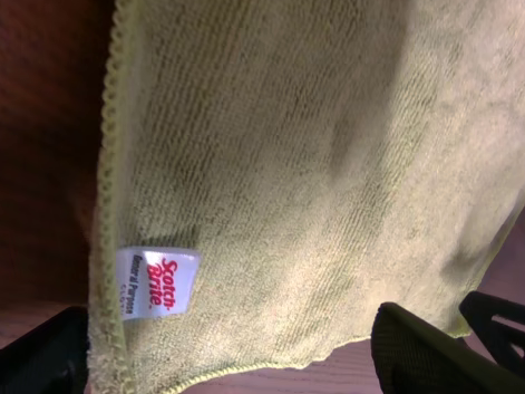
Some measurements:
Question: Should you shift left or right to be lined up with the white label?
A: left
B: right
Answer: A

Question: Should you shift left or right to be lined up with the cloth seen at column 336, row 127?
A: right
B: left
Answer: A

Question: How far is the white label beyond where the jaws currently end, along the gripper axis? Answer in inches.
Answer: 0.4 in

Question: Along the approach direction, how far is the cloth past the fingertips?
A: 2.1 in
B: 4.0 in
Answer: A

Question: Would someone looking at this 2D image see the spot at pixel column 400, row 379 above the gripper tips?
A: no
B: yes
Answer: A

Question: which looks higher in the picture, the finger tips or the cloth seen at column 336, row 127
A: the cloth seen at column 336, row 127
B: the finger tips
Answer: A

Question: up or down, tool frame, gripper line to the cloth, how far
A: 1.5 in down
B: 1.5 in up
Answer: B

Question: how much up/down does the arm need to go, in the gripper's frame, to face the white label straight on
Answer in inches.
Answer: 0.3 in up

